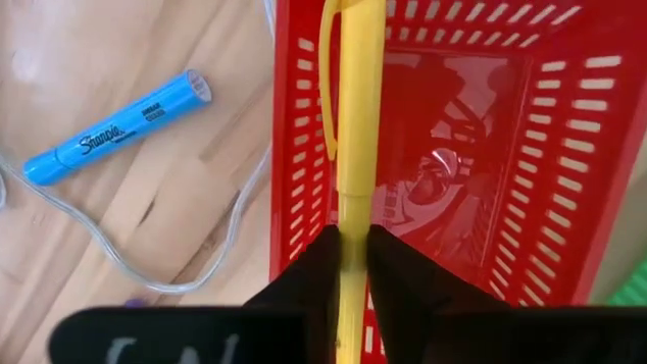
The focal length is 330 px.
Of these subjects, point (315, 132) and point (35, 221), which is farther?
point (35, 221)

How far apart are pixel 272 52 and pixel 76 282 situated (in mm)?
200

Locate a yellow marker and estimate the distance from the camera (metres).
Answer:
(357,121), 0.087 metres

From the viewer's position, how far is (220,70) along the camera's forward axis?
6.60 inches

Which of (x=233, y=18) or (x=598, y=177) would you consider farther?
(x=233, y=18)

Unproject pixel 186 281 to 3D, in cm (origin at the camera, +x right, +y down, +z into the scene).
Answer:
(-8.6, 6.3, 20.5)

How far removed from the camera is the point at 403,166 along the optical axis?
0.542 ft

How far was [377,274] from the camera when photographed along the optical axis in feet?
0.30

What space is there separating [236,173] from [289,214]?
65 millimetres

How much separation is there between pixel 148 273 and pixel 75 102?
10.9 cm

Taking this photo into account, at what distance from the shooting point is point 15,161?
19.9 cm

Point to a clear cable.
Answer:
(171,288)

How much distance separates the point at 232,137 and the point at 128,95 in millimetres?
61

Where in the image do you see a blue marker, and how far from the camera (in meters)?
(116,126), 0.166 meters

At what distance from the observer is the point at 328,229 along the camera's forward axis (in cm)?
10.2

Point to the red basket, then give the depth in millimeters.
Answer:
(302, 152), 134 millimeters

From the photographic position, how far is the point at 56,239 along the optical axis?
21.0 cm

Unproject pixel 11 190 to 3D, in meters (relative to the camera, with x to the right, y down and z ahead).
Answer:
(-0.194, 0.005, 0.205)

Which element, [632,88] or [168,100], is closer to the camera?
[632,88]

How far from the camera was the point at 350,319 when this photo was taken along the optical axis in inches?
4.07

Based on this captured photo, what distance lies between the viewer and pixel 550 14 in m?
0.11
